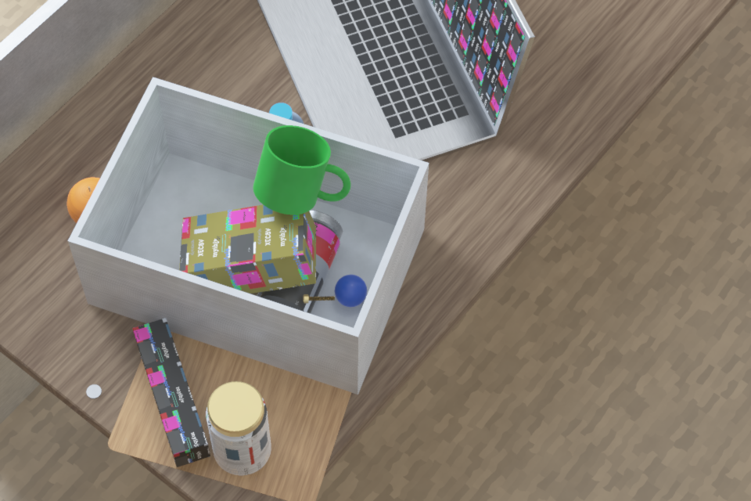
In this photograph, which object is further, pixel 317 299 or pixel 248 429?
pixel 317 299

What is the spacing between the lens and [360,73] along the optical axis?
231.6cm

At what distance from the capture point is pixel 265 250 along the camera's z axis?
2.04 metres

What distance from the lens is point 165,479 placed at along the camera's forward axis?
203.8 centimetres

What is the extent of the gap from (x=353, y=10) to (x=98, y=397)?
689 mm

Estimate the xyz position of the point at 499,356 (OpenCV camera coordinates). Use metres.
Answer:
(0.218, 0.186, 2.862)

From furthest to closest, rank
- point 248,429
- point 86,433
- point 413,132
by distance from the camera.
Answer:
point 86,433 > point 413,132 > point 248,429

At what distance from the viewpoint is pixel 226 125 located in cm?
213.9

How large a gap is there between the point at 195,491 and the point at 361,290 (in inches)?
13.21

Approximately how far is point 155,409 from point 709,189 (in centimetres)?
135.3

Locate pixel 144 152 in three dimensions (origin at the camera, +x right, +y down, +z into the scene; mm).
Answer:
(-305, -130, 2150)

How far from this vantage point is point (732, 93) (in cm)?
313.7

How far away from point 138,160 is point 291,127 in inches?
8.82

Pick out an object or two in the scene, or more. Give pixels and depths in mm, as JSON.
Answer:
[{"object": "laptop", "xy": [404, 68], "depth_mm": 2321}, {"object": "coin", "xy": [94, 391], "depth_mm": 2085}]

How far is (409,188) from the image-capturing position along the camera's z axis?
211.1 cm

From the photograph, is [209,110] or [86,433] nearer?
[209,110]

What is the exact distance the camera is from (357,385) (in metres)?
2.06

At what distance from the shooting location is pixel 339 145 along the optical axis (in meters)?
2.08
